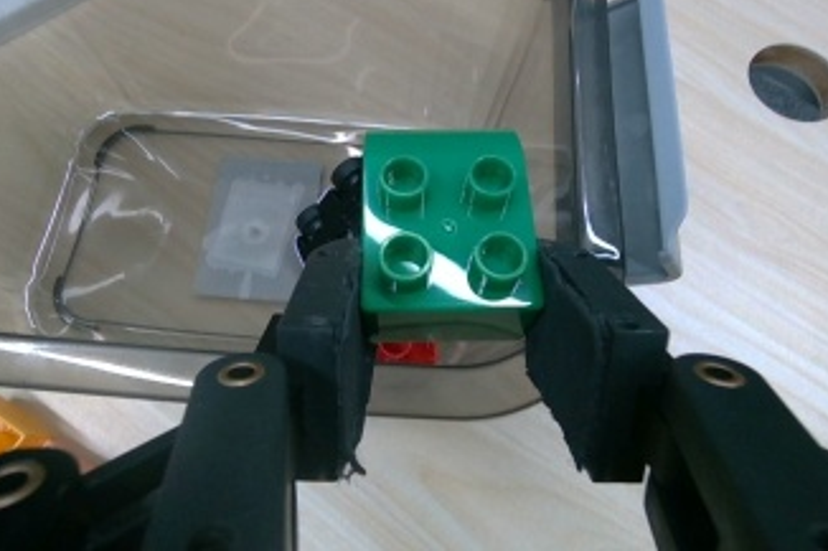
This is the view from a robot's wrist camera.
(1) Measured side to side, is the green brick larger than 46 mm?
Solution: No
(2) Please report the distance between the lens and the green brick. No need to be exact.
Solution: 93 mm
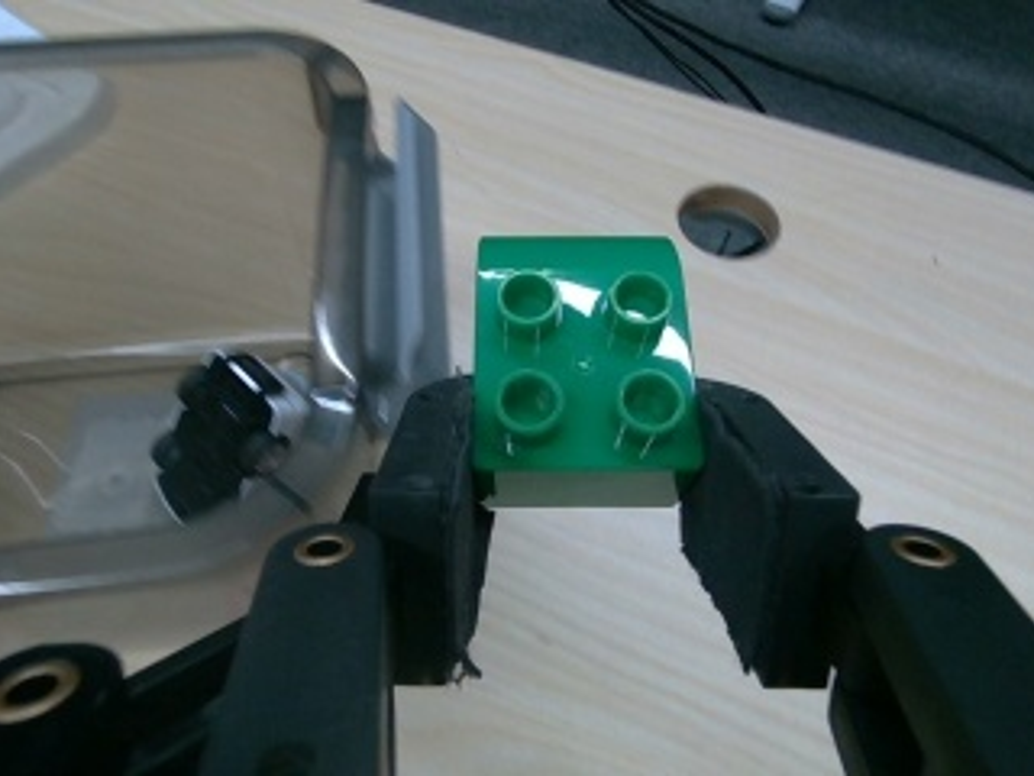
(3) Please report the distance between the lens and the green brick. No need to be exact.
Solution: 94 mm
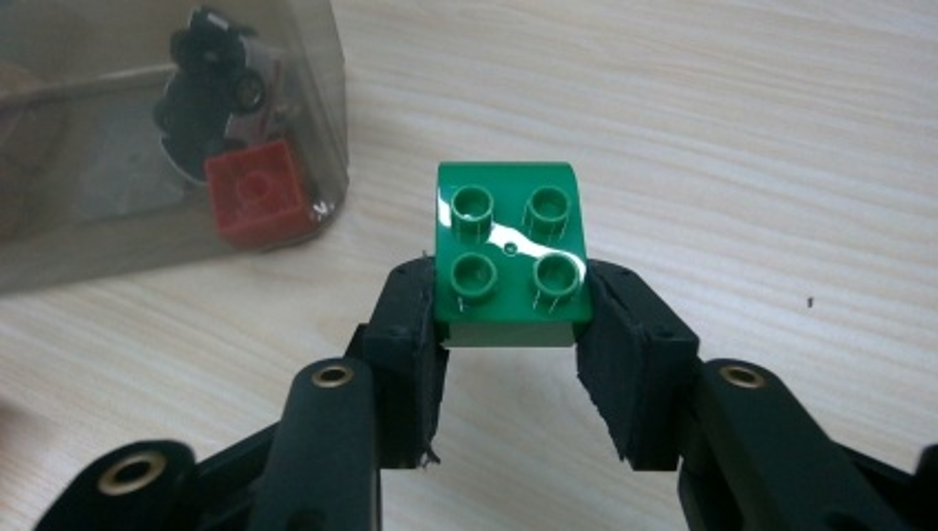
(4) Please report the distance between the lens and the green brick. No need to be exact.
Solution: 93 mm
